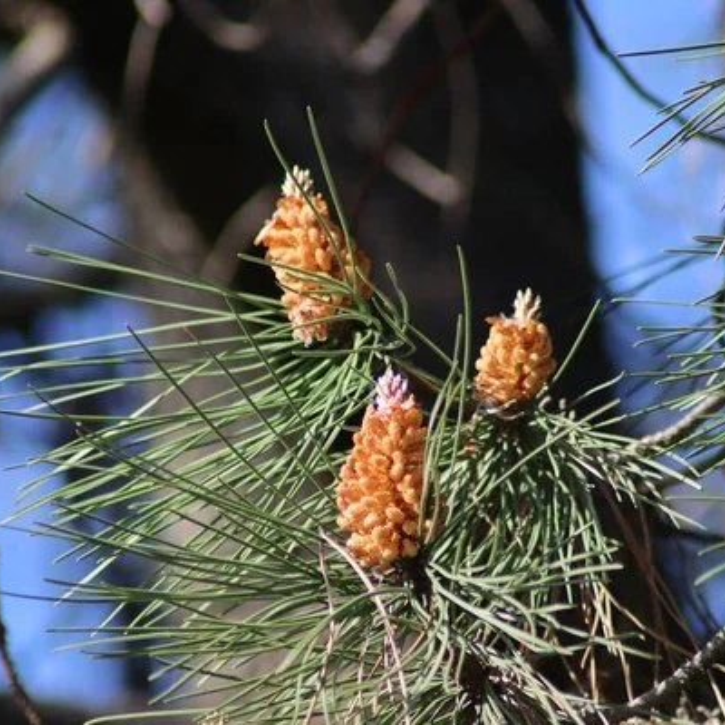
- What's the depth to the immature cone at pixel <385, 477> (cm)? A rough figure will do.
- about 54 centimeters
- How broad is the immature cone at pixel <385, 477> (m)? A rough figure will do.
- about 0.02 meters
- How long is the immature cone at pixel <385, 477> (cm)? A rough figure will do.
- about 5 centimeters
